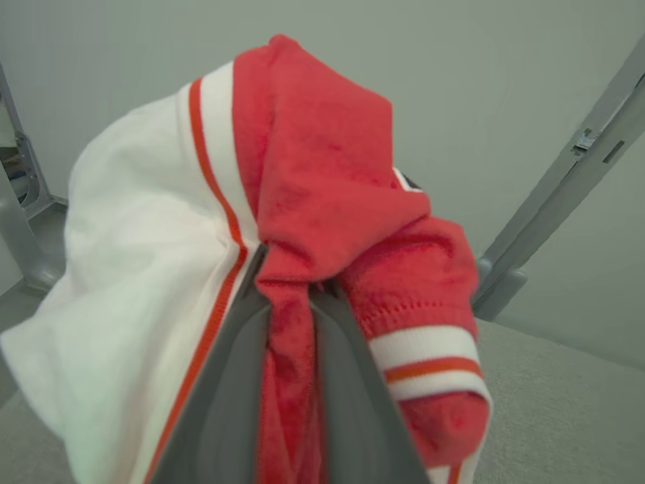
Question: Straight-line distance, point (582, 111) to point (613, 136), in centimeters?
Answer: 5.8 centimeters

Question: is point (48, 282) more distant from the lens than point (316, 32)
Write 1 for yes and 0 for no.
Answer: 1

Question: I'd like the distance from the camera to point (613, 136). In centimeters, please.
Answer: 47.3 centimeters

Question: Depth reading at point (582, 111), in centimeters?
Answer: 46.0 centimeters

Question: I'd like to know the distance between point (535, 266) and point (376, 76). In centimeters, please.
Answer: 43.8 centimeters

